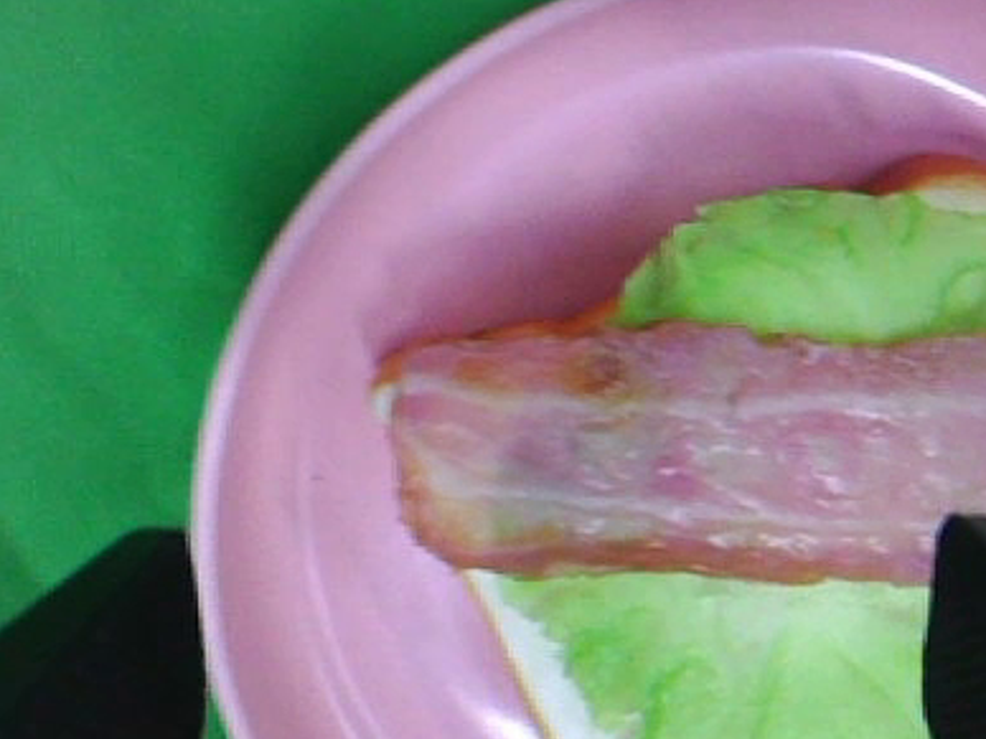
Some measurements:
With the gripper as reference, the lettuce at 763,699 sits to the right.
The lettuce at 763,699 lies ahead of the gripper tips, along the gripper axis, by 0.083m.
